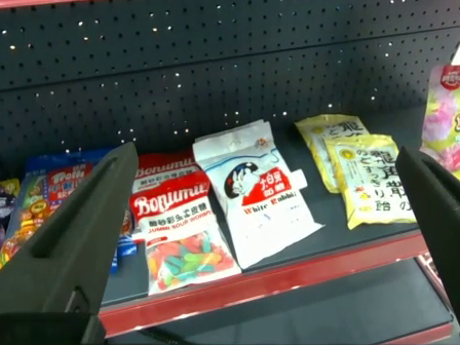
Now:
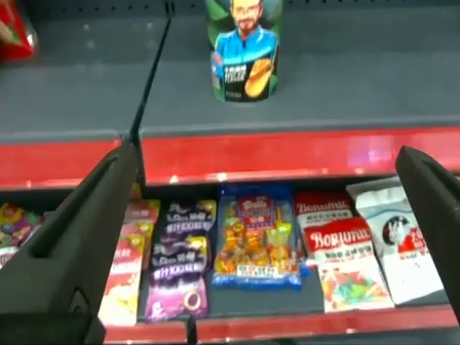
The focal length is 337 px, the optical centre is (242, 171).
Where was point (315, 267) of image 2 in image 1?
[142, 241]
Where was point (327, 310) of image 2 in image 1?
[151, 293]
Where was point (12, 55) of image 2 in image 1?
out of view
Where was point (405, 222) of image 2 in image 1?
[253, 168]
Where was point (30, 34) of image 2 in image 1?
out of view
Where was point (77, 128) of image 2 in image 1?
out of view
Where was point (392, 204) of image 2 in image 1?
[241, 151]
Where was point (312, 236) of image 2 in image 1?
[136, 202]
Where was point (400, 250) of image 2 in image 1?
[246, 202]
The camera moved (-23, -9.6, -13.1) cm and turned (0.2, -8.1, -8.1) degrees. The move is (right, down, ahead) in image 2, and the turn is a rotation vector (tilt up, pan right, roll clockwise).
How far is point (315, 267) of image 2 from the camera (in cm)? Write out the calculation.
In image 1: (142, 241)
Lens distortion: small
With the camera's turn undone = (142, 241) rotated by (-0.2, 8.1, 8.1) degrees = (183, 229)
Parallax in x = 183 - 315 = -132 px
Pixels from centre = 183 - 242 = -59 px
Depth = (focal length * move right - pixels from centre * move ahead) / parallax = (337 * (-23) - (-59) * (-13.1)) / (-132) = (-7751 - 772.9) / (-132) = -8523.9 / (-132) = 64.6 cm
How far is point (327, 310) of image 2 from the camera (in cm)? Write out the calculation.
In image 1: (151, 293)
Lens distortion: small
With the camera's turn undone = (151, 293) rotated by (-0.2, 8.1, 8.1) degrees = (185, 280)
Parallax in x = 185 - 327 = -142 px
Pixels from centre = 185 - 242 = -57 px
Depth = (focal length * move right - pixels from centre * move ahead) / parallax = (337 * (-23) - (-57) * (-13.1)) / (-142) = (-7751 - 746.7) / (-142) = -8497.7 / (-142) = 59.8 cm
